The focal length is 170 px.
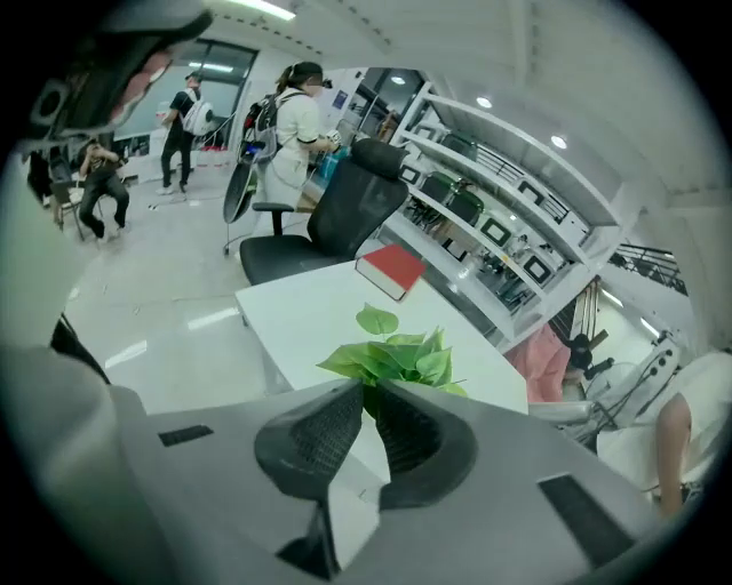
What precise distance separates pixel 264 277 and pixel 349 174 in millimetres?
707

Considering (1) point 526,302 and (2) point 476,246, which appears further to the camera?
(2) point 476,246

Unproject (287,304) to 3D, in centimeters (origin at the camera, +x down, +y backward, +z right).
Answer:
(2.4, -33.6, -16.7)

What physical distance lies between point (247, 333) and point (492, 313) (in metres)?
1.895

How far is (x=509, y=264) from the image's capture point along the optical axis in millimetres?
1075

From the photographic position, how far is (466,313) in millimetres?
1968

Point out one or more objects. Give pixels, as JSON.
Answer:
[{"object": "leaves", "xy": [394, 357]}]

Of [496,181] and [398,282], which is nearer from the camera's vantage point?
[398,282]

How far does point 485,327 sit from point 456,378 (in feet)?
6.290

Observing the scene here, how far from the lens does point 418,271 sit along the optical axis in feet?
2.015

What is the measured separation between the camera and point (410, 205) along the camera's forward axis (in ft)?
15.327

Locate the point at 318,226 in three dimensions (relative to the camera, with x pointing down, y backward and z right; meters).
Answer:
(-0.410, -1.004, -0.309)

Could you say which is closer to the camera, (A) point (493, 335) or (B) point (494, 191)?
(B) point (494, 191)

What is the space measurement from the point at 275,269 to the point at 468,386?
0.902 meters

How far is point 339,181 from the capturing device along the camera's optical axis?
88.3 centimetres

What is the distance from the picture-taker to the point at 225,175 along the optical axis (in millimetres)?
2309

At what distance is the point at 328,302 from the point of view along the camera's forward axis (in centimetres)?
39.2

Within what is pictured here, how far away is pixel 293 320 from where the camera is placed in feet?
1.037
